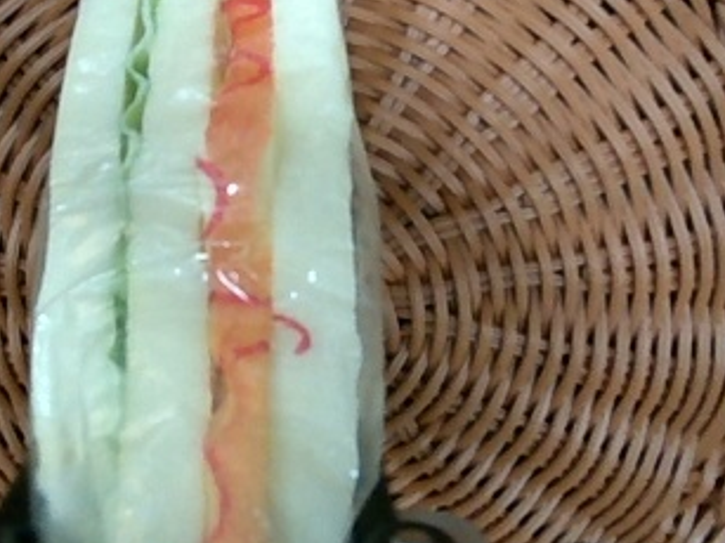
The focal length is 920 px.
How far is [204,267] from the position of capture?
135mm

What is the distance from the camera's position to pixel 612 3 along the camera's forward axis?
0.192 m

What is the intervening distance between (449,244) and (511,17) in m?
0.052

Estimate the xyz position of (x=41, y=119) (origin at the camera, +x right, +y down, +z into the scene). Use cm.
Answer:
(-7.4, -3.5, 20.4)

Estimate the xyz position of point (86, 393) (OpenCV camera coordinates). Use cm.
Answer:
(-4.0, 1.7, 13.1)

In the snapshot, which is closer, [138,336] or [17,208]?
[138,336]

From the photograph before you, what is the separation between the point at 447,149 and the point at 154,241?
0.287 feet

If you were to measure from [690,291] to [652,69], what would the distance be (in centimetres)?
5.0

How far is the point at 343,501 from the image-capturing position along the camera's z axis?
0.130 m

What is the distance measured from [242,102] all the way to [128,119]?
0.019 meters

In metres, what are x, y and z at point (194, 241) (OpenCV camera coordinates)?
(-0.025, -0.005, 0.136)

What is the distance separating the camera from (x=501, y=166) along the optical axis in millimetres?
205

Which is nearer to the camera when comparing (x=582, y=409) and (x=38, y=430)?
(x=38, y=430)

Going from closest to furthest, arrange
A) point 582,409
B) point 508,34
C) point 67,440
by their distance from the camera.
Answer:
point 67,440 → point 508,34 → point 582,409

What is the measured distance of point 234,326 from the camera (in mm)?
132

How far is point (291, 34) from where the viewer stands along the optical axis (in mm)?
152

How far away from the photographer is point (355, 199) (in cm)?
14.8

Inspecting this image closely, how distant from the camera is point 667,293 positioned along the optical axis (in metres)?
0.210

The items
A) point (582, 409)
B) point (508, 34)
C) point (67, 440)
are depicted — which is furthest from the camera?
point (582, 409)

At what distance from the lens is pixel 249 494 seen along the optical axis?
127 millimetres

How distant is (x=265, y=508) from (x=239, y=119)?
59mm

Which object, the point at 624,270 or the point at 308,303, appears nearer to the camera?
the point at 308,303

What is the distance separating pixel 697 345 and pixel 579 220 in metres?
0.040
